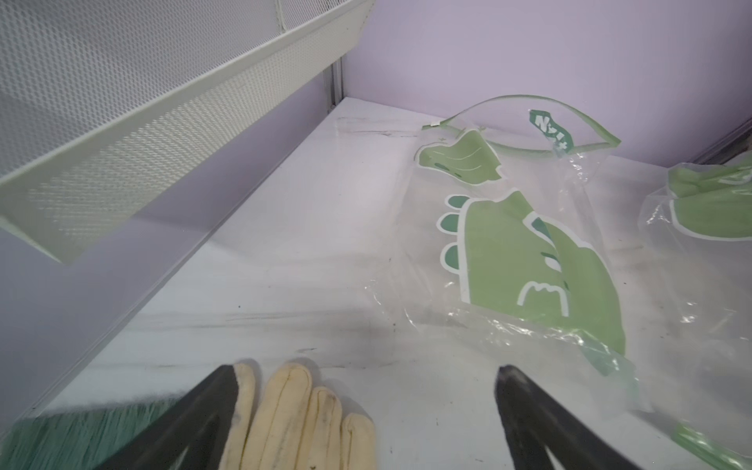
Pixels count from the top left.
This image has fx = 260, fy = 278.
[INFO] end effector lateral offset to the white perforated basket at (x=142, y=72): left by 17.9 centimeters
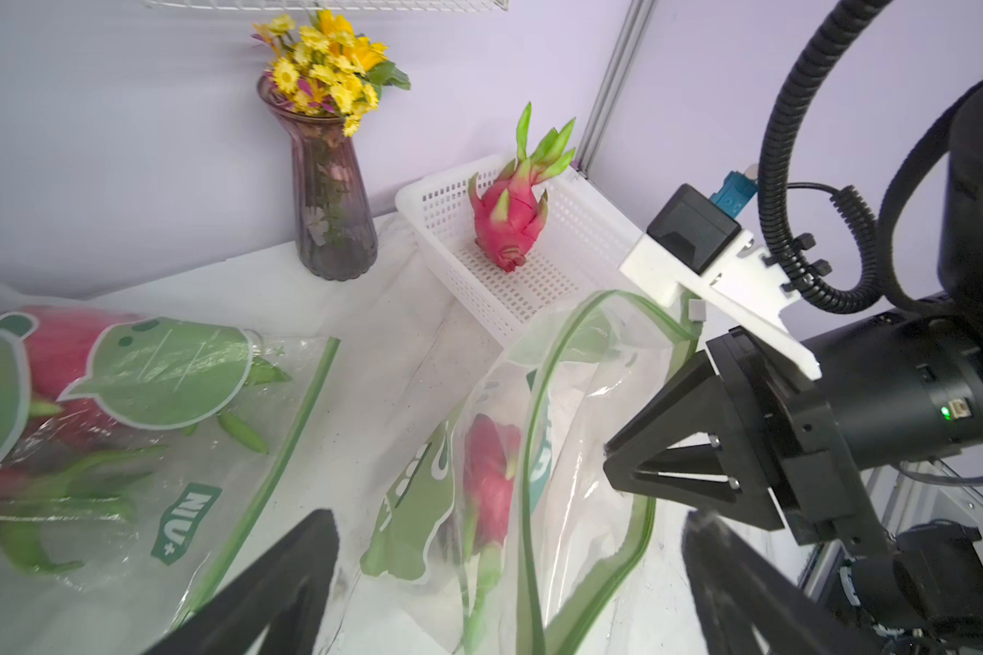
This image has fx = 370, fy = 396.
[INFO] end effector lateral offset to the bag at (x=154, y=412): left by 30.5 centimeters
